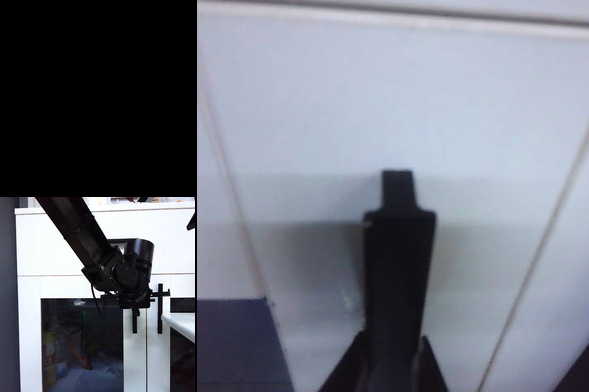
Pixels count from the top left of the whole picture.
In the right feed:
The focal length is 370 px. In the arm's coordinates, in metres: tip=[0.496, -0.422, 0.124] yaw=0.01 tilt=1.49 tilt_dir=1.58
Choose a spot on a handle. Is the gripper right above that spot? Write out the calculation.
Handle: pixel (397, 269)
Spot straight below the gripper: (386, 345)
Gap right in the picture ≈ 0.003 m
Gap up in the picture ≈ 0.001 m
Picture right, in the arm's axes = (cos(yaw), sin(yaw)) = (cos(0.01), sin(0.01)) = (1.000, 0.010)
Picture up, in the arm's axes = (-sin(yaw), cos(yaw)) = (-0.010, 1.000)
Move = gap right × picture right + gap up × picture up = 0.003 × (1.000, 0.010) + 0.001 × (-0.010, 1.000) = (0.003, 0.001) m
New position = tip + move = (0.496, -0.422) + (0.003, 0.001) = (0.499, -0.421) m
Length of the move = √(0.003² + 0.001²) = 0.003 m
Lined up (within 0.02 m)? 0.003 < 0.02, so yes
